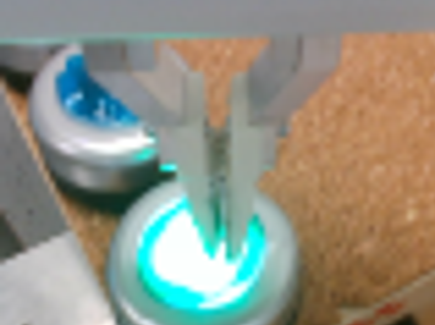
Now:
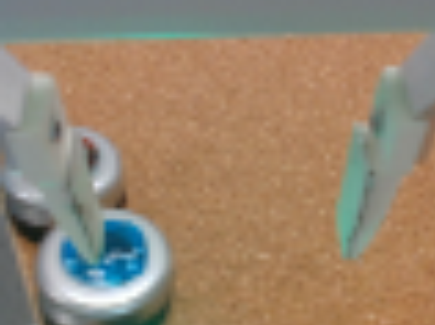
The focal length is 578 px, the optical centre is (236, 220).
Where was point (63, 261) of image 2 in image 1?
[62, 102]
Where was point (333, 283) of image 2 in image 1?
[405, 106]
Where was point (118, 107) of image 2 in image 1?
out of view
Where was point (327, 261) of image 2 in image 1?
[395, 81]
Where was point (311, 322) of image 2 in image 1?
[382, 154]
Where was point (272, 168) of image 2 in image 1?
out of view
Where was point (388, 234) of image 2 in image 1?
out of view
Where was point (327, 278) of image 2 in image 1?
[397, 101]
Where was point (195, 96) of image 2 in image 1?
out of view
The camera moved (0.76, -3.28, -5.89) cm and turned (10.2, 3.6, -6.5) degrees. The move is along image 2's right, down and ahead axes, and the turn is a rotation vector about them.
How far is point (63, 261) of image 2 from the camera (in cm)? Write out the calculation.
In image 1: (62, 102)
Lens distortion: small
With the camera's turn undone = (62, 102) rotated by (-10.2, -3.6, 6.5) degrees = (35, 184)
Shift in y = 184 - 261 = -77 px
Pixels from centre = 184 - 220 = -36 px
Depth = (focal length · move down - pixels from centre · move ahead) / shift = (578 · (-3.28) - (-36) · (-5.89)) / (-77) = (-1895.84 - 212.04) / (-77) = -2107.88 / (-77) = 27.4 cm
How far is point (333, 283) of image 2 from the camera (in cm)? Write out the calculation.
In image 1: (405, 106)
Lens distortion: small
With the camera's turn undone = (405, 106) rotated by (-10.2, -3.6, 6.5) degrees = (370, 228)
Shift in y = 228 - 283 = -55 px
Pixels from centre = 228 - 220 = 8 px
Depth = (focal length · move down - pixels from centre · move ahead) / shift = (578 · (-3.28) - 8 · (-5.89)) / (-55) = (-1895.84 - (-47.12)) / (-55) = -1848.72 / (-55) = 33.6 cm
